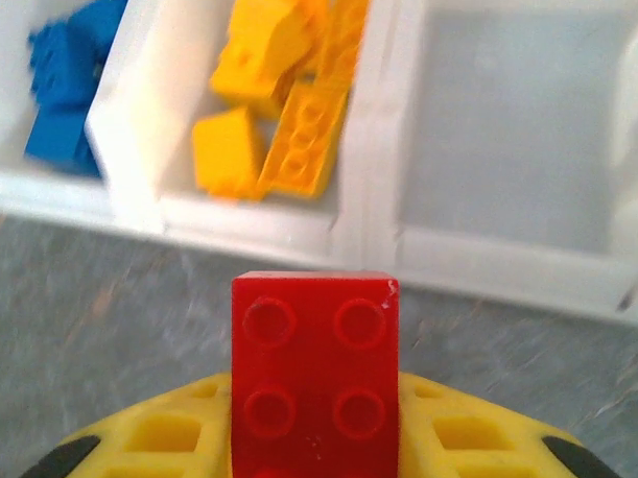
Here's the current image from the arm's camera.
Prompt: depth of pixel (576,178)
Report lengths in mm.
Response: 204mm

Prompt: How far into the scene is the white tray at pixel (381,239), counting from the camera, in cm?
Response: 17.0cm

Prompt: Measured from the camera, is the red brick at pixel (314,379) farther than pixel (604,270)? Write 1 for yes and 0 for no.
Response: 0

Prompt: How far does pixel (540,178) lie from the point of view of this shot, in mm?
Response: 208mm

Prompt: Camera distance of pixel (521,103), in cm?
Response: 22.0cm

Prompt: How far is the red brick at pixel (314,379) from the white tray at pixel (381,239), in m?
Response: 0.103m

